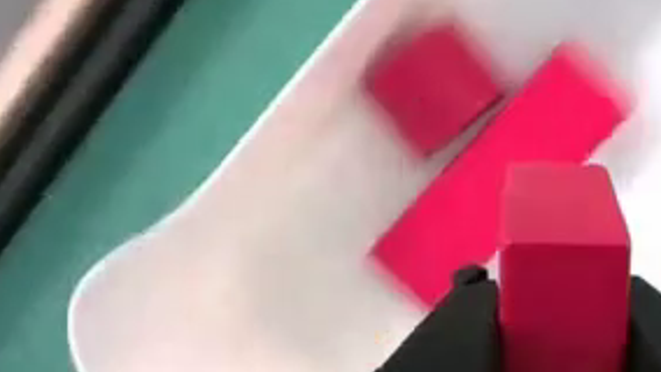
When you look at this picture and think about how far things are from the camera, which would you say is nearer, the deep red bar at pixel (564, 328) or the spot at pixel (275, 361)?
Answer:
deep red bar at pixel (564, 328)
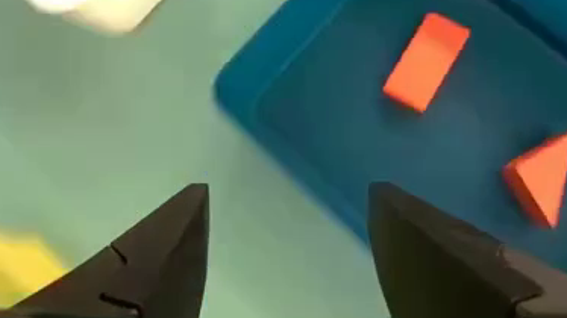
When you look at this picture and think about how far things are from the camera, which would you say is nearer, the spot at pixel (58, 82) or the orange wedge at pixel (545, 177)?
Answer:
orange wedge at pixel (545, 177)
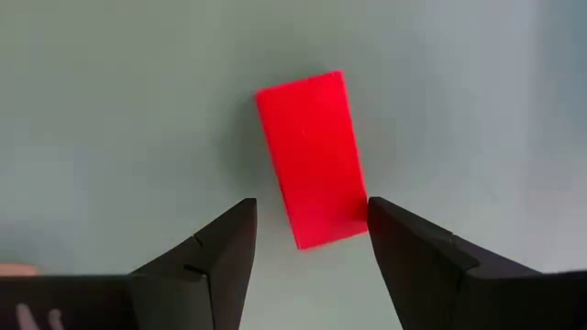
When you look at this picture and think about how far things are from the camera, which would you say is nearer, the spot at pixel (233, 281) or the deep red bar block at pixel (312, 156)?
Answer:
spot at pixel (233, 281)
